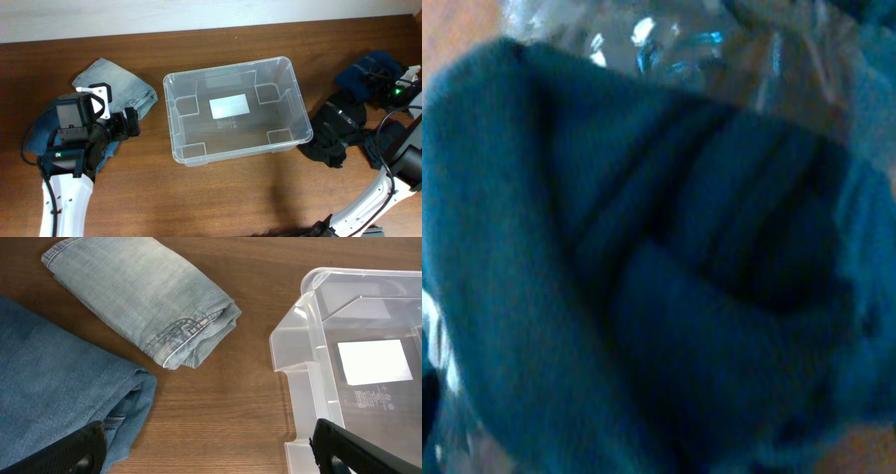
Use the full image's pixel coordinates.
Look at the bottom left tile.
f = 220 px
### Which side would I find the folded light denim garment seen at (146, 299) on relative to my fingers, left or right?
Left

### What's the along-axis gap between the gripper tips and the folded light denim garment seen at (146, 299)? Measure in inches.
8.7 in

